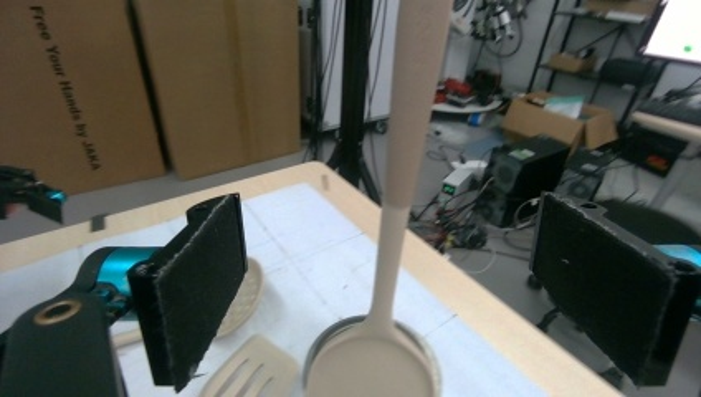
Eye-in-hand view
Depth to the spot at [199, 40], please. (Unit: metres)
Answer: 1.640 metres.
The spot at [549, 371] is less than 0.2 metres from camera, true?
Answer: No.
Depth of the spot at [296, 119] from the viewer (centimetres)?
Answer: 214.5 centimetres.
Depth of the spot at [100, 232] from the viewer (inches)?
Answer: 23.0 inches.
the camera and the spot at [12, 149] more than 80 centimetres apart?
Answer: Yes.
